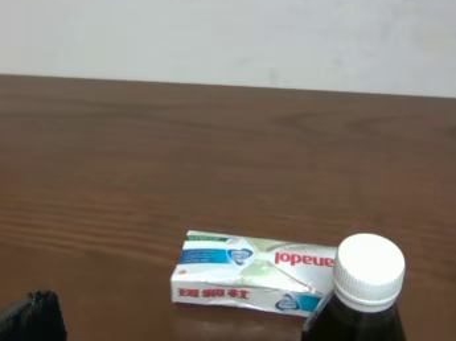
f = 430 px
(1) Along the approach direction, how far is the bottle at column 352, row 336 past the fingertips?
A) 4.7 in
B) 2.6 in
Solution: B
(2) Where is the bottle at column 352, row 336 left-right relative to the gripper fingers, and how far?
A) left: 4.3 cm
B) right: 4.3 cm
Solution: B
